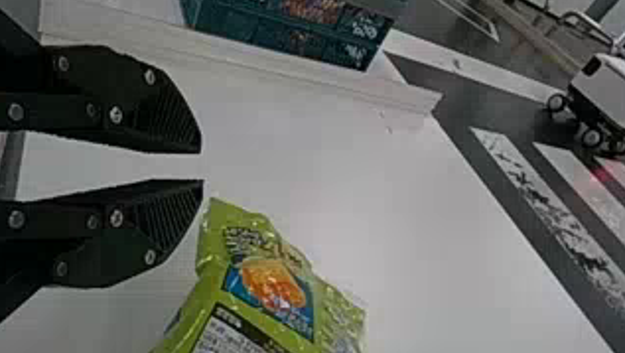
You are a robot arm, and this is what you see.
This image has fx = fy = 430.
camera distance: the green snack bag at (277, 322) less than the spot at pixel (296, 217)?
Yep
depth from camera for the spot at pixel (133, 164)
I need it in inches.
The depth is 15.5 inches.
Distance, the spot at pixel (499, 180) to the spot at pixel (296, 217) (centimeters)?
The distance is about 236.7 centimeters.
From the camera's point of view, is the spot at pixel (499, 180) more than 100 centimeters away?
Yep
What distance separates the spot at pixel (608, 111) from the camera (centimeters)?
Roughly 365.6 centimeters from the viewpoint.
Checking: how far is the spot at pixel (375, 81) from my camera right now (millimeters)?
It's roughly 688 millimeters from the lens.
